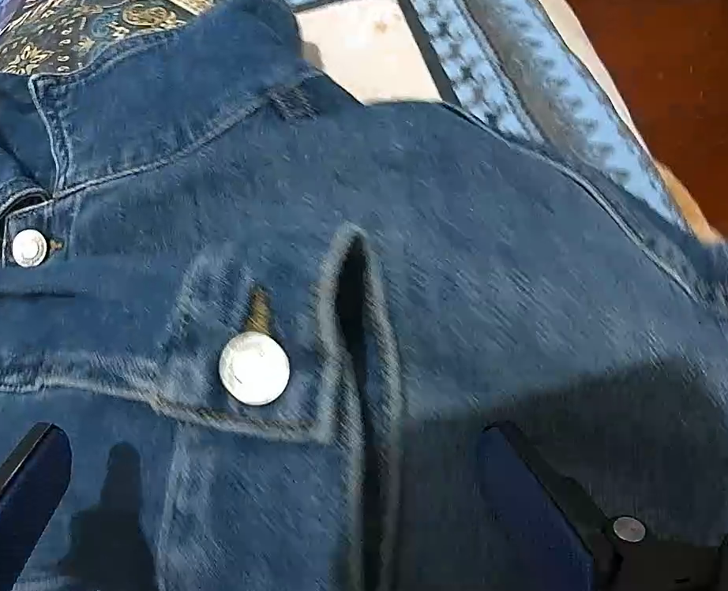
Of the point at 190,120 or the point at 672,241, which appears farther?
the point at 190,120

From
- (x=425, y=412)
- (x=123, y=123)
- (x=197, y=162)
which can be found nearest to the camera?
(x=425, y=412)

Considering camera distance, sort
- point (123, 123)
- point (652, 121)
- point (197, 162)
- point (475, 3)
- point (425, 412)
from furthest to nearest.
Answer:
1. point (652, 121)
2. point (475, 3)
3. point (123, 123)
4. point (197, 162)
5. point (425, 412)

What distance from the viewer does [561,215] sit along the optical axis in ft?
0.407

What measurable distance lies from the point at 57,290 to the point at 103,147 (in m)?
0.062

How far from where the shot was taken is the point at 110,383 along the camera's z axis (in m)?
0.135

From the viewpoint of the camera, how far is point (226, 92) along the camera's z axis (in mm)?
161

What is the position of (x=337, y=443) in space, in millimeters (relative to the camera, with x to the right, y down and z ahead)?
(-5, 34, 108)

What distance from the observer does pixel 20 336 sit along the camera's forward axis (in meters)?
0.157

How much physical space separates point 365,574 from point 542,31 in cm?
25.3

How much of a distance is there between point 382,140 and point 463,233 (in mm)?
36

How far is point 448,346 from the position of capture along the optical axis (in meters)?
0.116

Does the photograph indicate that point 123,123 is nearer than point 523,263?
No

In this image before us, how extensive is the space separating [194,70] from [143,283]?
0.091 metres

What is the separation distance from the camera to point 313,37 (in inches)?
8.53

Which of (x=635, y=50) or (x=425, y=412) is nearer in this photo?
(x=425, y=412)

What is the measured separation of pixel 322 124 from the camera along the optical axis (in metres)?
0.141

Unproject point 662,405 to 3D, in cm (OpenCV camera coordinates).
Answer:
(7.4, 2.7, 10.1)

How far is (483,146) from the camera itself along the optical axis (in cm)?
13.0

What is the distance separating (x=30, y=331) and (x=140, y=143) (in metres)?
0.087

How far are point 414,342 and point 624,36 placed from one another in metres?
1.183

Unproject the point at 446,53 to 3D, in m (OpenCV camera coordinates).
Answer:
(0.043, -0.112, 0.207)

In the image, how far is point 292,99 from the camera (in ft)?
0.500
